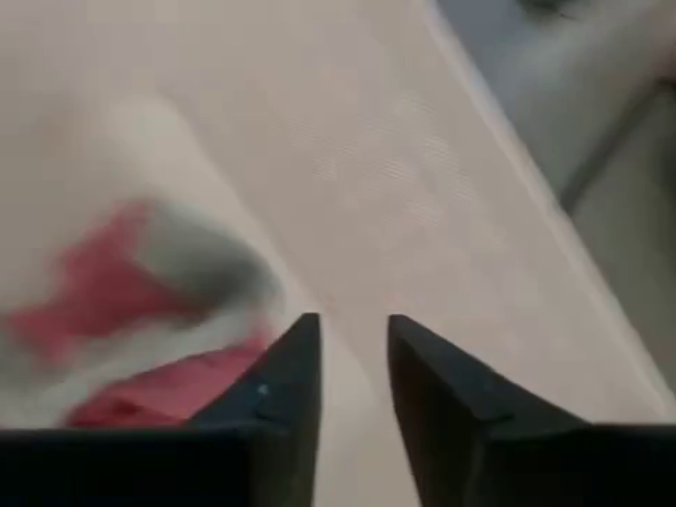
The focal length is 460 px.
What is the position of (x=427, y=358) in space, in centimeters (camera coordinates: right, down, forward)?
(1.6, 1.8, 8.1)

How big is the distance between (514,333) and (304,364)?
0.640ft

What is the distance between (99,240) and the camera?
0.970 feet

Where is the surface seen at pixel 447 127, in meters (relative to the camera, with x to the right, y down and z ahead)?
(0.049, -0.057, 0.209)

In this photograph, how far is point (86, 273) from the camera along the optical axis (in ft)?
0.919

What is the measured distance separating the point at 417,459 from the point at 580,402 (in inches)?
7.71

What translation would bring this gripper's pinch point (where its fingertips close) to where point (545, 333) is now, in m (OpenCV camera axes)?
(0.098, 0.021, 0.123)

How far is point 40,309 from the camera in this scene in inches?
10.40

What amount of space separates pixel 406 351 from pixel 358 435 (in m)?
0.302

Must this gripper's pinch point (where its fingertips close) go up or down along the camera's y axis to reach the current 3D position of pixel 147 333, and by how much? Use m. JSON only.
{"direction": "down", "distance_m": 0.033}

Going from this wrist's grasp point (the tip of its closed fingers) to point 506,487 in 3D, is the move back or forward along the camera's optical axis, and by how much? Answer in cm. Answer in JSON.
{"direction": "back", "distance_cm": 5.5}

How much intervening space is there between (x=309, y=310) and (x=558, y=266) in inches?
8.04

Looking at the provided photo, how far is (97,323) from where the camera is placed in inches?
10.94

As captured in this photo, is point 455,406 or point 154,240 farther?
point 154,240

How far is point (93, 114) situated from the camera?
0.318 metres

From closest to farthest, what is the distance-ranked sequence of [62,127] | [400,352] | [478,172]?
[400,352]
[478,172]
[62,127]

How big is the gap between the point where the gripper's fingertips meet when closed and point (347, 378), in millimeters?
273

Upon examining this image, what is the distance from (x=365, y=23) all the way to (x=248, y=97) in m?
0.104

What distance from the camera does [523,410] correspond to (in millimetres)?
64

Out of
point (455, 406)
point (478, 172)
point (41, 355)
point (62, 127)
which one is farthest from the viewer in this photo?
point (62, 127)

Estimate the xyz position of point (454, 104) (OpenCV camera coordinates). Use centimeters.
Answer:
(5.1, -6.6, 20.4)

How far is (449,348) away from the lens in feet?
0.283

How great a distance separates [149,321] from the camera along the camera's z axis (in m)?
0.296

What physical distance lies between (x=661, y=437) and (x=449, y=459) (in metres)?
0.039

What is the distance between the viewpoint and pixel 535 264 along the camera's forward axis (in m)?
0.218

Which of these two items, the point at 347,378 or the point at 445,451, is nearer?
the point at 445,451
